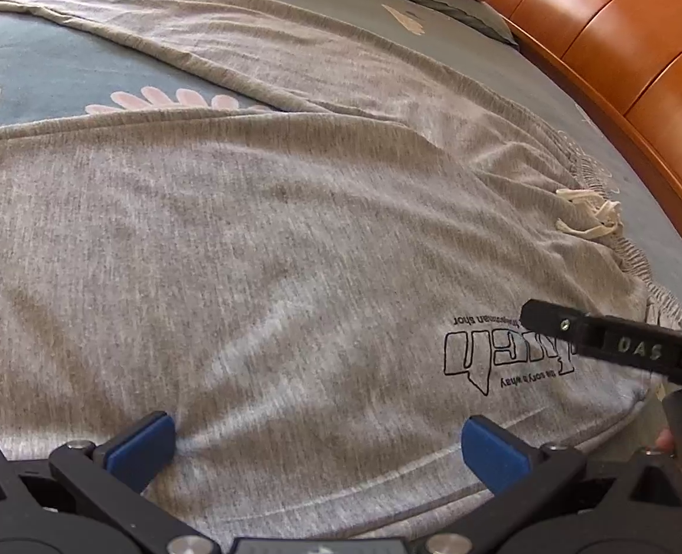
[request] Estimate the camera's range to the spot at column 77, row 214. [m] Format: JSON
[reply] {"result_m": 0.172}
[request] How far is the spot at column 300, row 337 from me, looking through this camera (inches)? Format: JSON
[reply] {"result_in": 7.1}
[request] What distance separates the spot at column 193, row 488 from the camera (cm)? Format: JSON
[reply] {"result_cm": 12.7}
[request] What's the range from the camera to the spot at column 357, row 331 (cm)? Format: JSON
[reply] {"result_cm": 19.4}
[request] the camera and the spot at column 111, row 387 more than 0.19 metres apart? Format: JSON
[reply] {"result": false}
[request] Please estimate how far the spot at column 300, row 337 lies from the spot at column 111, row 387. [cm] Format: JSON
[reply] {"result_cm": 7.9}
